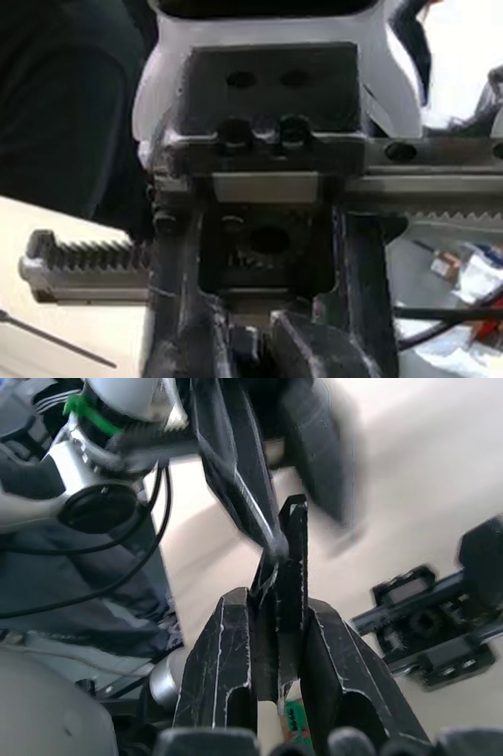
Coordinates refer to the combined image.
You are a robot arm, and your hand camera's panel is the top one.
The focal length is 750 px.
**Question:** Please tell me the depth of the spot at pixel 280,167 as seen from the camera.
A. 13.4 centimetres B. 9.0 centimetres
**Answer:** A

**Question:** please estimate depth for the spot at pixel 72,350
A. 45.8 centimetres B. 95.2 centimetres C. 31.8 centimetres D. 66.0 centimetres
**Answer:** A

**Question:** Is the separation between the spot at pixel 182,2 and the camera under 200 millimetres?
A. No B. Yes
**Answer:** B

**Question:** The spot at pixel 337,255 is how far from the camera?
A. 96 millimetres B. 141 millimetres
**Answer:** B

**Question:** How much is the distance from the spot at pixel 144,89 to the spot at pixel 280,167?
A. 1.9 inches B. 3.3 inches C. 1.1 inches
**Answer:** A

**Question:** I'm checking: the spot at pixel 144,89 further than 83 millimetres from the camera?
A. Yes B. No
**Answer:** A

